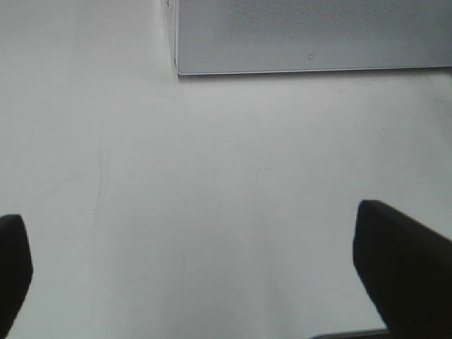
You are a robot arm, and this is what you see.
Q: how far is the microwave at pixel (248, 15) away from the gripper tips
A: Roughly 0.403 metres
